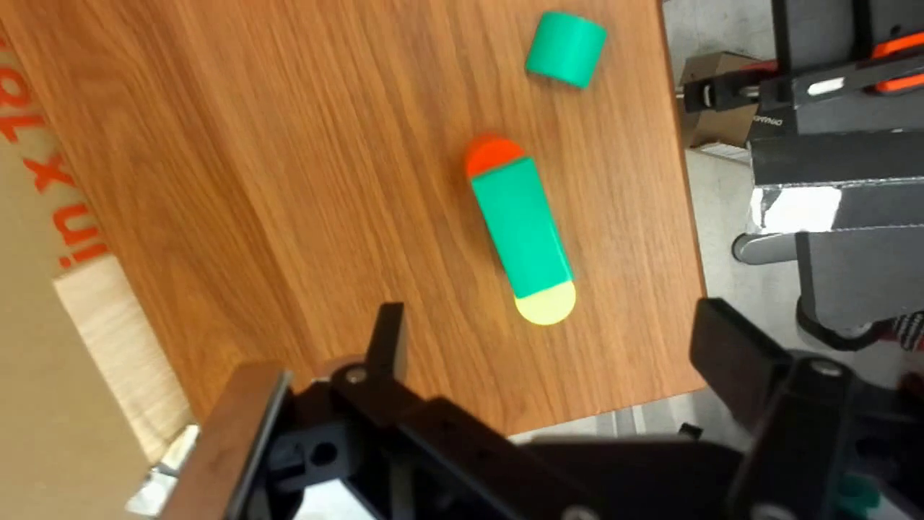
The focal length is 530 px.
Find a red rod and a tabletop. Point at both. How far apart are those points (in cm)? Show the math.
Red rod: at (493, 154), depth ≈ 29.8 cm
Tabletop: at (361, 180), depth ≈ 32.6 cm
Offset across the image ≈ 8.0 cm
Depth offset = 32.6 - 29.8 = 2.8 cm
Distance = sqrt(offset across the image^2 + depth offset^2) = sqrt(8.0^2 + 2.8^2) = 8.5 cm
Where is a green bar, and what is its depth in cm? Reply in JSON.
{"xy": [523, 227], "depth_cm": 27.6}
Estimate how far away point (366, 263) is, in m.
0.34
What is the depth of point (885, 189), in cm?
34.9
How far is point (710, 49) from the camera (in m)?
1.16
